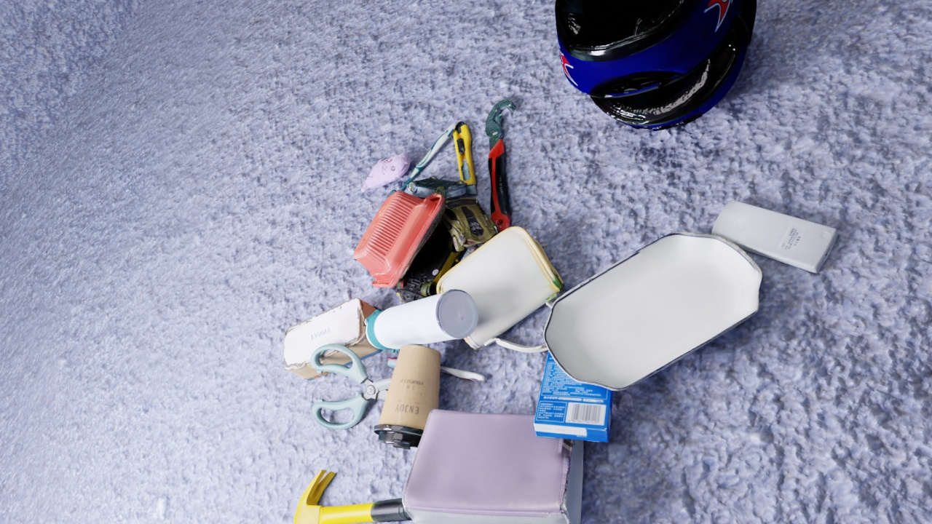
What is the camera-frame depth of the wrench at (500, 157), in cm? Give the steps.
Edge pixels: (502, 99), (498, 231)
Real span across the line of sight ~ 21.8 cm
Span in pixels = sqrt((502 - 498)**2 + (231 - 99)**2) = 132 px
Focal length ~ 670 px
Distance from the camera = focal length * real span / span in pixels = 670 * 21.8 / 132 = 110.7 cm
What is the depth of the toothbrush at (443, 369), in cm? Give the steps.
Edge pixels: (387, 362), (485, 377)
Real span across the line of sight ~ 14.8 cm
Span in pixels = sqrt((485 - 387)**2 + (377 - 362)**2) = 99 px
Distance from the camera = focal length * real span / span in pixels = 670 * 14.8 / 99 = 100.2 cm
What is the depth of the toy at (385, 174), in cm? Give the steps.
Edge pixels: (363, 183), (409, 165)
Real span across the line of sight ~ 9.2 cm
Span in pixels = sqrt((409 - 363)**2 + (183 - 165)**2) = 49 px
Distance from the camera = focal length * real span / span in pixels = 670 * 9.2 / 49 = 125.8 cm
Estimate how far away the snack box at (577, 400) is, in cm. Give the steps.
Edge pixels: (547, 353), (538, 436)
Real span across the line of sight ~ 10.2 cm
Span in pixels = sqrt((547 - 538)**2 + (436 - 353)**2) = 83 px
Distance from the camera = focal length * real span / span in pixels = 670 * 10.2 / 83 = 82.3 cm
